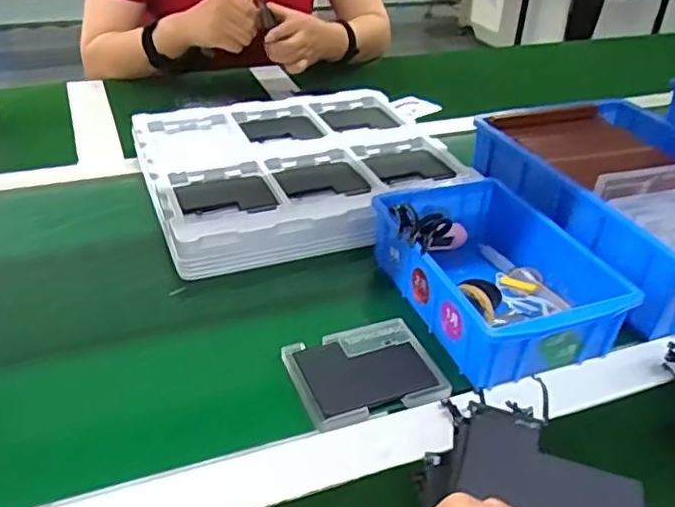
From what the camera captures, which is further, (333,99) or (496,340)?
(333,99)

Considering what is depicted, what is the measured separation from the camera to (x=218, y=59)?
0.90m

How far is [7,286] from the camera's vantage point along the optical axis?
0.52m

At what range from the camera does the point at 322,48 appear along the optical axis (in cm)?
91.4

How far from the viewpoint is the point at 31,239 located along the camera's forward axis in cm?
57.2

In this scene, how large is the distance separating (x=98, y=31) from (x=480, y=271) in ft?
2.32

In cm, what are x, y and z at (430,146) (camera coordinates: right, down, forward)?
(10.4, -12.0, 70.3)

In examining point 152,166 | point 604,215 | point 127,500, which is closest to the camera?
point 127,500

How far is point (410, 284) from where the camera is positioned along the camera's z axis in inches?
20.36

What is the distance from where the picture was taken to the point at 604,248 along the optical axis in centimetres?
52.4

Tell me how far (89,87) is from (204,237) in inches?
19.42

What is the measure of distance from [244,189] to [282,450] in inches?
11.62

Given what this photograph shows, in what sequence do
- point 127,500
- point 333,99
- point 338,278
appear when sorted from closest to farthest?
point 127,500 < point 338,278 < point 333,99

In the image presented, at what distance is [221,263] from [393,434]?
0.22 metres

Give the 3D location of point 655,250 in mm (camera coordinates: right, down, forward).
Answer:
(238, -2, 470)

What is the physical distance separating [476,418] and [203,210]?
0.33m

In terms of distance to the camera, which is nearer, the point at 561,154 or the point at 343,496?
the point at 343,496

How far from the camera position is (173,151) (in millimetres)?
656

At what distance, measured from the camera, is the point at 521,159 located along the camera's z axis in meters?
0.60

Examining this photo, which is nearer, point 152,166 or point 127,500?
point 127,500

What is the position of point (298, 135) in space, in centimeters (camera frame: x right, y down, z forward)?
(-4.5, -13.7, 72.3)

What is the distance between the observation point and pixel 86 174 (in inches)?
27.10

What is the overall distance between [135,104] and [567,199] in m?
0.59
